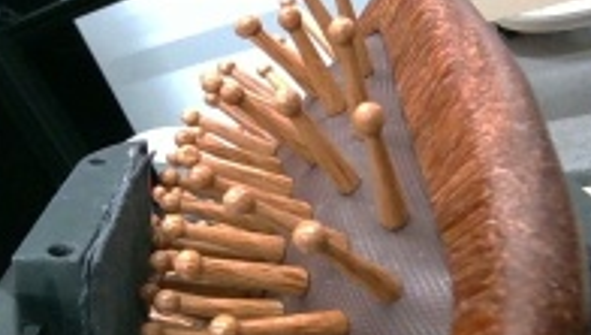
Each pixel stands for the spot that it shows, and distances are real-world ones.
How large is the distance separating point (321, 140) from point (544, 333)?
0.050m

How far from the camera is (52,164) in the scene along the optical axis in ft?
4.841

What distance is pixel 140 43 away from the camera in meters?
1.607

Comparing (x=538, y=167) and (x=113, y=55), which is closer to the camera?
(x=538, y=167)

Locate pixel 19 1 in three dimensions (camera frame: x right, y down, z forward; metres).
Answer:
(-0.571, -0.344, 1.312)

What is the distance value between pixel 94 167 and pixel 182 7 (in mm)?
1466

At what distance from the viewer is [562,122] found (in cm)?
149.0

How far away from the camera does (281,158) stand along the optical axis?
0.127 metres

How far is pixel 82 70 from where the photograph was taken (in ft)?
4.525

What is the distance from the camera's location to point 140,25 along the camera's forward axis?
5.171 feet

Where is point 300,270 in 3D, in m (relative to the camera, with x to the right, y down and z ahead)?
(0.000, 0.015, 0.099)

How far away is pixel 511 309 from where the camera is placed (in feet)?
0.218

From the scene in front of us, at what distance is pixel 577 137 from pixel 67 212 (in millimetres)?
1472

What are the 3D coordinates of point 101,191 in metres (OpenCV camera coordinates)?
(-0.028, 0.003, 0.093)

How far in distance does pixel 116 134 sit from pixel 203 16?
33.7cm

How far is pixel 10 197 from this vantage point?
4.766ft

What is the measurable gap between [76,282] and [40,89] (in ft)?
4.742

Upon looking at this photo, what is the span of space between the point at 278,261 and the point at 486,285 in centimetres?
4.2

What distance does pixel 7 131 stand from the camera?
1441mm
